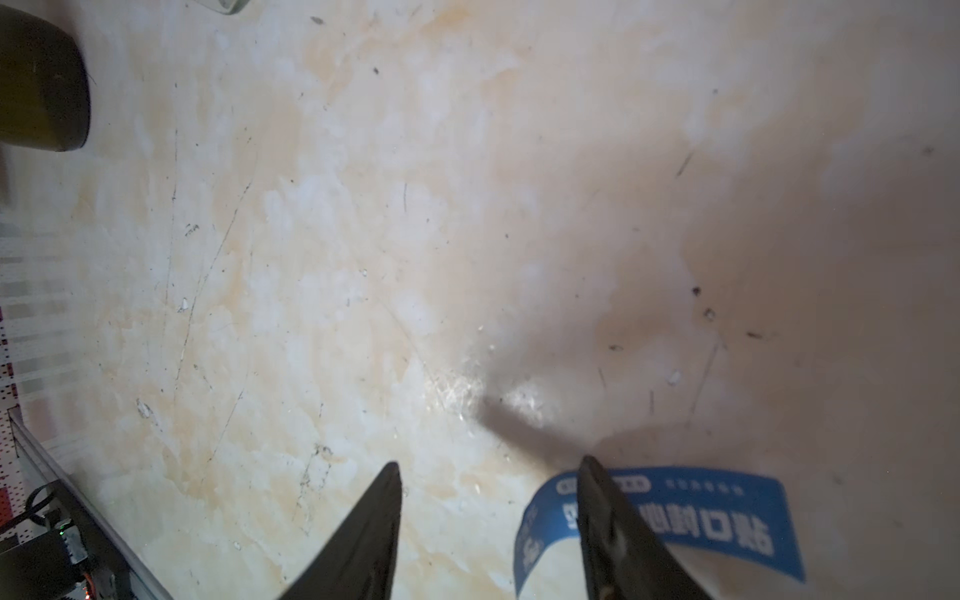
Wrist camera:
sideways alignment to the blue label at (716, 514): 0.058 m right
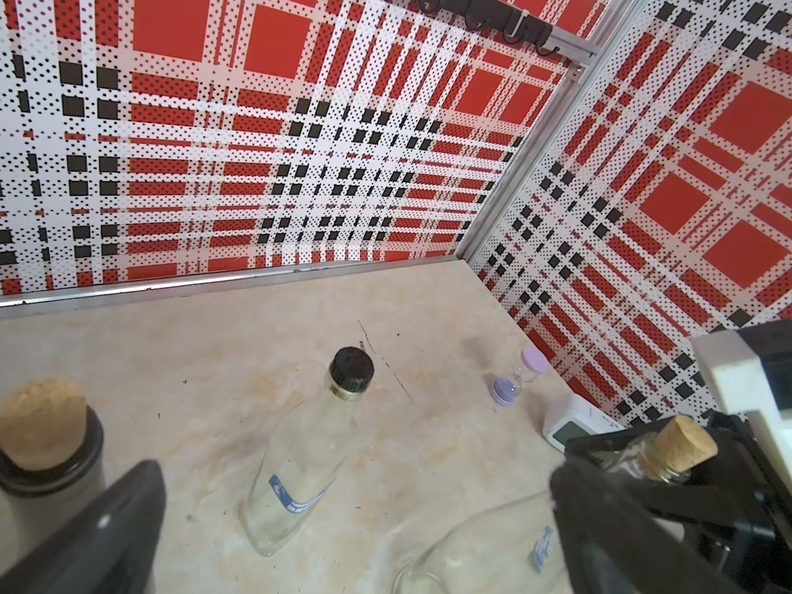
sideways alignment to the dark green corked bottle at (46, 459): 0.092 m left
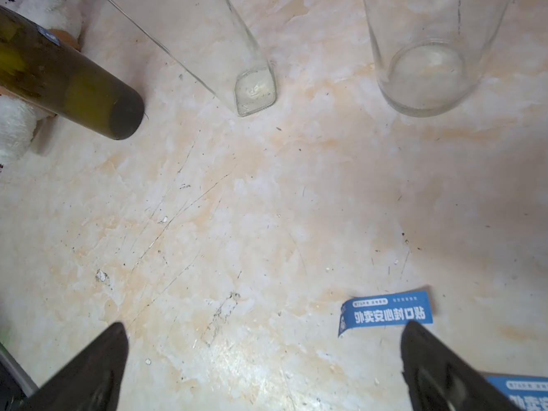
sideways alignment to the small blue sticker at (46, 35): 0.234 m left
